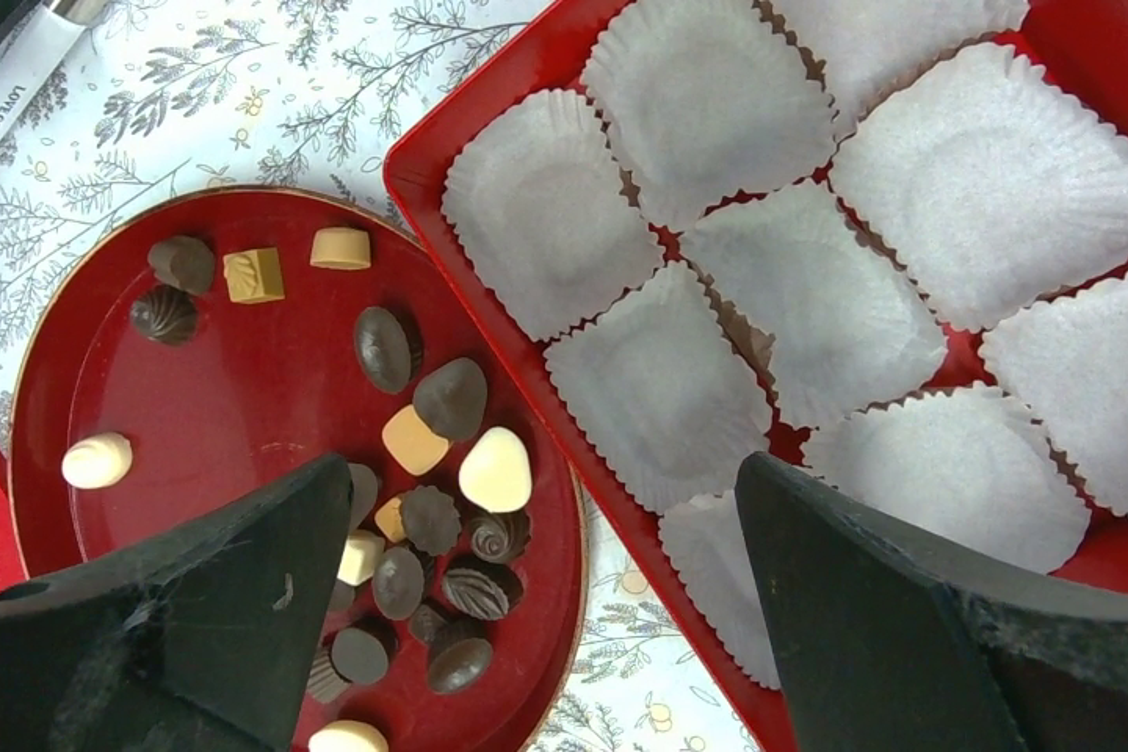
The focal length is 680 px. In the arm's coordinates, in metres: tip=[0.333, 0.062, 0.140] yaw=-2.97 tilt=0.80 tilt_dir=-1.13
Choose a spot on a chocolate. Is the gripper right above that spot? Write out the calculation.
Chocolate: at (450, 395)
Going straight down, the gripper lands at: (631, 396)
Gap right in the image: about -0.072 m
Gap up in the image: about -0.001 m
Image right, in the arm's axes = (cos(yaw), sin(yaw)) = (cos(-2.97), sin(-2.97)) = (-0.985, -0.171)
Image up, in the arm's axes = (-sin(yaw), cos(yaw)) = (0.171, -0.985)
Move = gap right * image right + gap up * image up = -0.072 * (-0.985, -0.171) + (-0.001) * (0.171, -0.985) = (0.071, 0.013) m
Target = tip + move = (0.333, 0.062) + (0.071, 0.013) = (0.404, 0.075) m
Length of the move = sqrt(0.071^2 + 0.013^2) = 0.072 m
Lined up (within 0.02 m)? 0.072 >= 0.02, so no
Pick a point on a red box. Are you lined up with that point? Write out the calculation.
Red box: at (1119, 58)
Going straight down, the gripper lands at: (631, 396)
Gap right in the image: about 0.146 m
Gap up in the image: about 0.106 m
Image right, in the arm's axes = (cos(yaw), sin(yaw)) = (cos(-2.97), sin(-2.97)) = (-0.985, -0.171)
Image up, in the arm's axes = (-sin(yaw), cos(yaw)) = (0.171, -0.985)
Move = gap right * image right + gap up * image up = 0.146 * (-0.985, -0.171) + 0.106 * (0.171, -0.985) = (-0.126, -0.129) m
Target = tip + move = (0.333, 0.062) + (-0.126, -0.129) = (0.207, -0.067) m
Length of the move = sqrt((-0.126)^2 + (-0.129)^2) = 0.180 m
Lined up (within 0.02 m)? 0.180 >= 0.02, so no
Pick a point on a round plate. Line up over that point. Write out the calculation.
Round plate: at (229, 406)
Going straight down, the gripper lands at: (631, 396)
Gap right in the image: about -0.198 m
Gap up in the image: about -0.011 m
Image right, in the arm's axes = (cos(yaw), sin(yaw)) = (cos(-2.97), sin(-2.97)) = (-0.985, -0.171)
Image up, in the arm's axes = (-sin(yaw), cos(yaw)) = (0.171, -0.985)
Move = gap right * image right + gap up * image up = -0.198 * (-0.985, -0.171) + (-0.011) * (0.171, -0.985) = (0.193, 0.045) m
Target = tip + move = (0.333, 0.062) + (0.193, 0.045) = (0.526, 0.107) m
Length of the move = sqrt(0.193^2 + 0.045^2) = 0.198 m
Lined up before the move (within 0.02 m)? 0.198 >= 0.02, so no
